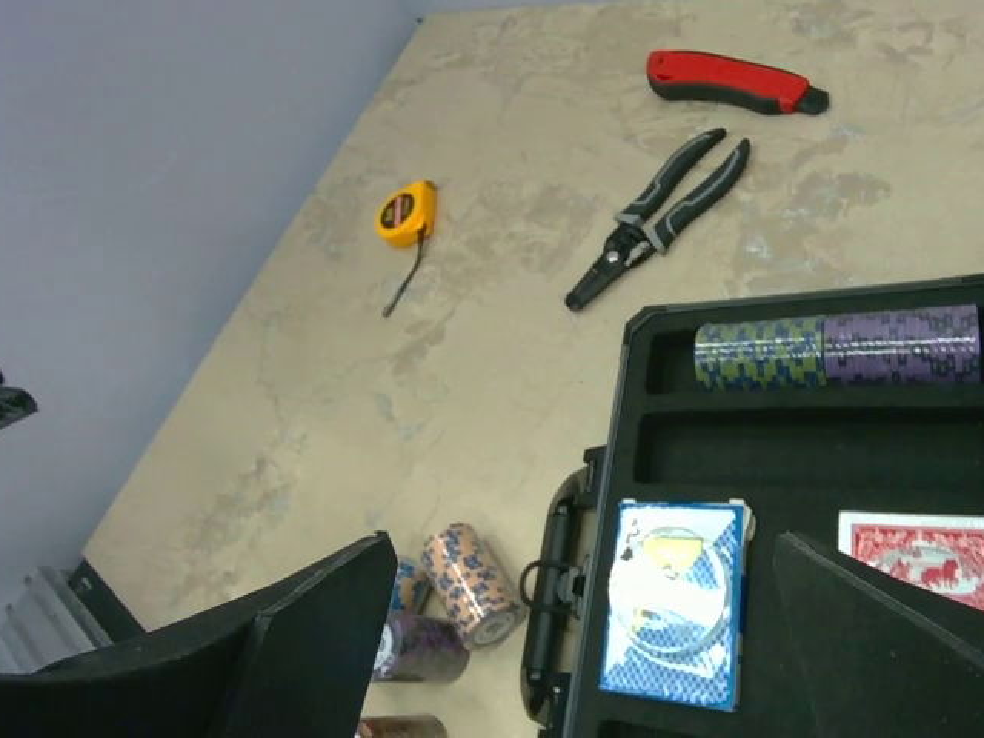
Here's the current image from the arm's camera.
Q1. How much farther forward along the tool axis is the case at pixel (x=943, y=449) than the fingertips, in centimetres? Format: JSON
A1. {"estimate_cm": 12.6}

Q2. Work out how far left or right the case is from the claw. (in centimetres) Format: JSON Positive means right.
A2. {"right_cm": 17.1}

